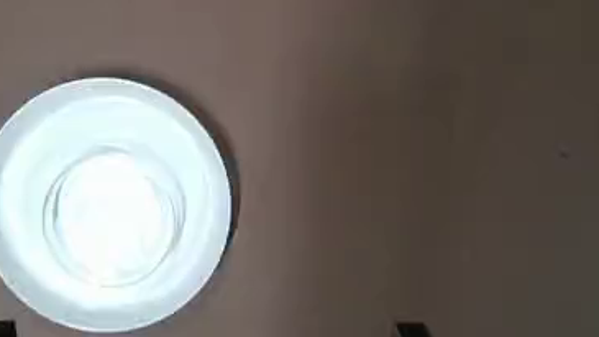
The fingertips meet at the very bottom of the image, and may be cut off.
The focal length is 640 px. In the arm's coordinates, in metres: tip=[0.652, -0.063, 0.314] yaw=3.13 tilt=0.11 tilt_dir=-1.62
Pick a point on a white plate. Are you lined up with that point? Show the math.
White plate: at (105, 198)
Going straight down, the gripper lands at: (237, 186)
Error right in the image ≈ -0.098 m
Error up in the image ≈ -0.009 m
Image right, in the arm's axes = (cos(yaw), sin(yaw)) = (cos(3.13), sin(3.13)) = (-1.000, 0.012)
Image up, in the arm's axes = (-sin(yaw), cos(yaw)) = (-0.012, -1.000)
Move = error right × image right + error up × image up = -0.098 × (-1.000, 0.012) + (-0.009) × (-0.012, -1.000) = (0.098, 0.008) m
Target = tip + move = (0.652, -0.063) + (0.098, 0.008) = (0.750, -0.055) m
Length of the move = √(0.098² + 0.008²) = 0.098 m
Lined up (within 0.02 m)? 0.098 ≥ 0.02, so no
